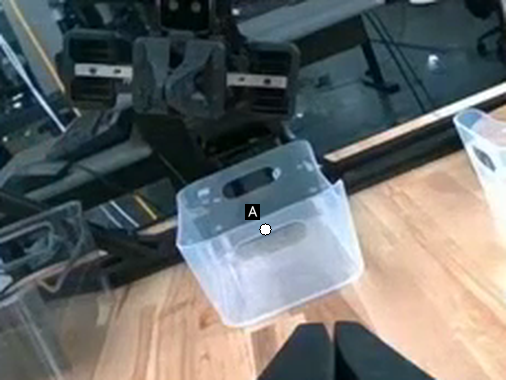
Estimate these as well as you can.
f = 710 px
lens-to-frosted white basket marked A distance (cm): 54.4
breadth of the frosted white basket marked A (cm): 13.3
